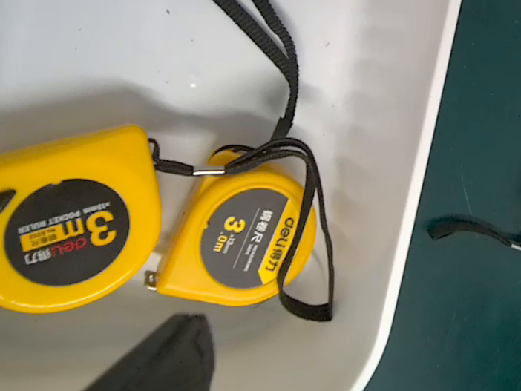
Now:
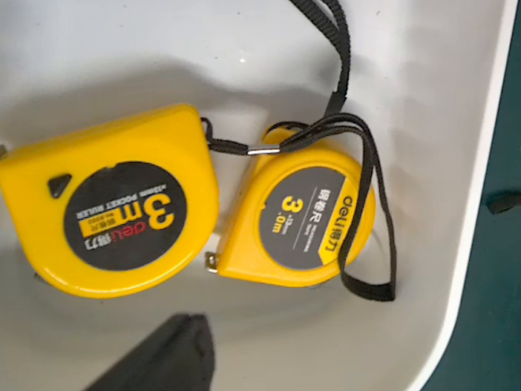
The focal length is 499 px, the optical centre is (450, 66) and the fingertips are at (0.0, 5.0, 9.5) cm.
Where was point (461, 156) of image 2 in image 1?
[399, 183]
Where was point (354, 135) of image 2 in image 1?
[298, 159]
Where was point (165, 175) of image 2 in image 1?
[109, 192]
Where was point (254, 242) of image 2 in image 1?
[195, 260]
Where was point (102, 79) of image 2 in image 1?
[51, 98]
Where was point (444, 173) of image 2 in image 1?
[383, 199]
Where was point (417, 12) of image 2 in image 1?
[365, 45]
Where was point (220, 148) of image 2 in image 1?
[165, 168]
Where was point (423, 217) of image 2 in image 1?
[362, 240]
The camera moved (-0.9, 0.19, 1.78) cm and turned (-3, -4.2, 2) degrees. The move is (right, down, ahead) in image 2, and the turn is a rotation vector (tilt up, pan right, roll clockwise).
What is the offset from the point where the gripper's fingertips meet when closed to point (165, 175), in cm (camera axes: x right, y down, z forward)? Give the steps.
Match in image 1: (109, 192)
Lens distortion: small
With the camera's turn undone = (109, 192) rotated by (3, 4.2, -2) degrees = (168, 170)
Parallax in y = 170 − 175 = -5 px, too small to triangulate
Estimated depth ≈ 16.8 cm
Right of the camera ≈ -9.6 cm
Down from the camera ≈ 3.4 cm
From the fingertips = (right, down, depth) − fingertips = (-9.6, 3.4, 16.8) − (0.0, 5.0, 9.5) = (-9.6, -1.6, 7.3) cm
Between the fingers? no
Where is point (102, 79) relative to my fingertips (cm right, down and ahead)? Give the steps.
Match in image 1: (51, 98)
Lens distortion: small
With the camera's turn undone = (51, 98) rotated by (3, 4.2, -2) degrees = (109, 83)
Parallax in x = 109 − 102 = 7 px, too small to triangulate
Estimated depth ≈ 17.6 cm
Right of the camera = (x − centre x) × depth ÷ focal length = (102 − 450) × 17.6 ÷ 499 = -12.3 cm
Down from the camera = (y − centre y) × depth ÷ focal length = (79 − 66) × 17.6 ÷ 499 = 0.5 cm
From the fingertips = (right, down, depth) − fingertips = (-12.3, 0.5, 17.6) − (0.0, 5.0, 9.5) = (-12.3, -4.5, 8.1) cm
Between the fingers? no
